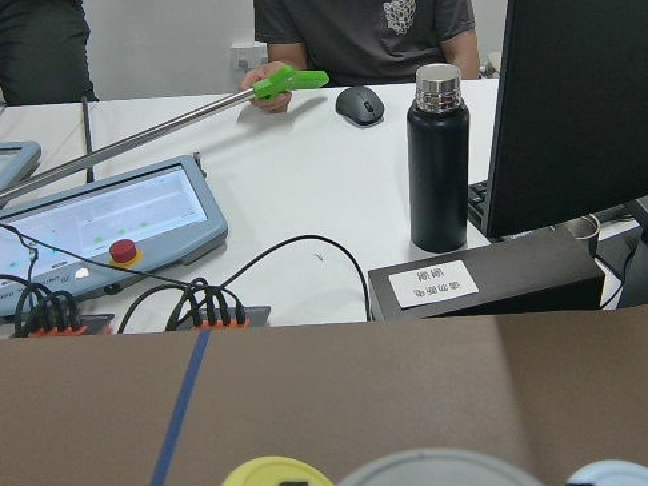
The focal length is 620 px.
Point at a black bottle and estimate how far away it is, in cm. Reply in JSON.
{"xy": [439, 118], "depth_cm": 66.7}
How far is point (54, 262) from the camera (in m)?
0.734
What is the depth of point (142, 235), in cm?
76.5
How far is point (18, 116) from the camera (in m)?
1.142
